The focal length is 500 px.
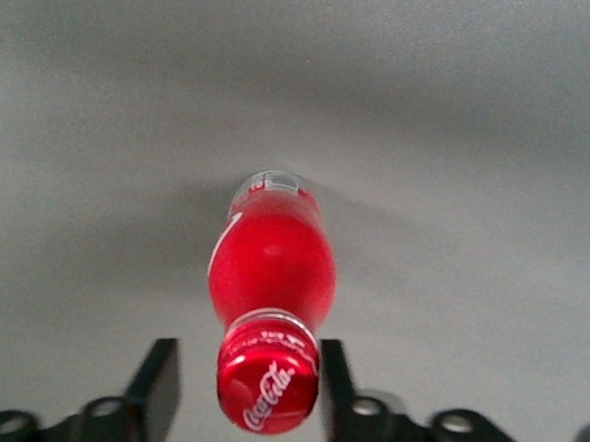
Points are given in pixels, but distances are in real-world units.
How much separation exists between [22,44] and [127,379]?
8.41 inches

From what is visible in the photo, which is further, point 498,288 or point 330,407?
point 498,288

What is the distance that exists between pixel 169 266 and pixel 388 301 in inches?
5.41

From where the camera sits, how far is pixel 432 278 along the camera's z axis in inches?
12.40

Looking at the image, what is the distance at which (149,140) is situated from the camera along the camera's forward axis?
28.3 cm

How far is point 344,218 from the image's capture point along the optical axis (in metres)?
0.30

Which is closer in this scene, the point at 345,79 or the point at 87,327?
the point at 345,79

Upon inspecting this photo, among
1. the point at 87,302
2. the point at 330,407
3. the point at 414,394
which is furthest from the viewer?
the point at 414,394

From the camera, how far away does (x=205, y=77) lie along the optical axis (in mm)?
275

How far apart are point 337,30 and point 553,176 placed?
0.506 ft

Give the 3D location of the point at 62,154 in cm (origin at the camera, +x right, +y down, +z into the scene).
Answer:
(-13.5, -3.9, 28.3)

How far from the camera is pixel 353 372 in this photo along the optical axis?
0.33m

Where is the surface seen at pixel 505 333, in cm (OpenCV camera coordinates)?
(13.4, 7.2, 32.8)

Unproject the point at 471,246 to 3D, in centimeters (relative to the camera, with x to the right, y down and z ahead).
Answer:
(10.7, 1.6, 31.1)

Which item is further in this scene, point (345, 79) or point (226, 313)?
point (345, 79)

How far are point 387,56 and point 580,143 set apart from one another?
126mm

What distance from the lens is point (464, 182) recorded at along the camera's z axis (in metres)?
0.30

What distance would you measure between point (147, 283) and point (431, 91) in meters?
0.20

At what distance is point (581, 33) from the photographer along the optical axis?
0.914 ft

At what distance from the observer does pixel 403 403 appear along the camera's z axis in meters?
0.34

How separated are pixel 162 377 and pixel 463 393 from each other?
0.26 metres

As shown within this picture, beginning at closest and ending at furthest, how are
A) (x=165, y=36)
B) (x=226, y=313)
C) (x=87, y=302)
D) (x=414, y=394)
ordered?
(x=226, y=313)
(x=165, y=36)
(x=87, y=302)
(x=414, y=394)

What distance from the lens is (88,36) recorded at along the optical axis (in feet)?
0.87
